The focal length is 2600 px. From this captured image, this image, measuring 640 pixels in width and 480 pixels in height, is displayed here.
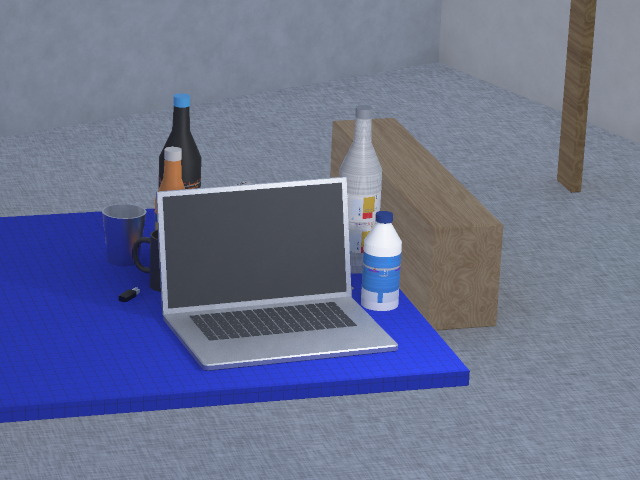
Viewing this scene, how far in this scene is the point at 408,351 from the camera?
4.34 m

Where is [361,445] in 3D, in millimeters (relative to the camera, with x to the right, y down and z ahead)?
(92, 457, 5778)

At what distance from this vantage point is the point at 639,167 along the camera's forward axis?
7.70 meters

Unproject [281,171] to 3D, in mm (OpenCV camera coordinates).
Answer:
(-112, -199, 7524)

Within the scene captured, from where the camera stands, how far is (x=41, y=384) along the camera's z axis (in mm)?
4149

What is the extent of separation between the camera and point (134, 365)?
13.900 feet

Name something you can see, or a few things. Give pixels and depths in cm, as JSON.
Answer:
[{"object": "cup", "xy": [122, 231], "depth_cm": 462.3}]

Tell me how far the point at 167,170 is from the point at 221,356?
44.8cm

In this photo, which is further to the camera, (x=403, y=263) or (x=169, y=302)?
(x=403, y=263)

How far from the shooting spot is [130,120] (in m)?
7.92

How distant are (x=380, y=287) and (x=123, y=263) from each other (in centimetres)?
48.6

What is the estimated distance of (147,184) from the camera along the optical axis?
7.37m

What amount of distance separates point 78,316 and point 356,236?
544 mm

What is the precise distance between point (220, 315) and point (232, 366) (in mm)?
200

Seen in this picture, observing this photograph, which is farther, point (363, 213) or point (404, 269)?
point (404, 269)

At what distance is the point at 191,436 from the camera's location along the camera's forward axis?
227.75 inches

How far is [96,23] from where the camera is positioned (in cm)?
779.0

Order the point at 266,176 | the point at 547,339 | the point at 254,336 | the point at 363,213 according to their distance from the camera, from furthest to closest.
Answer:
the point at 266,176
the point at 547,339
the point at 363,213
the point at 254,336
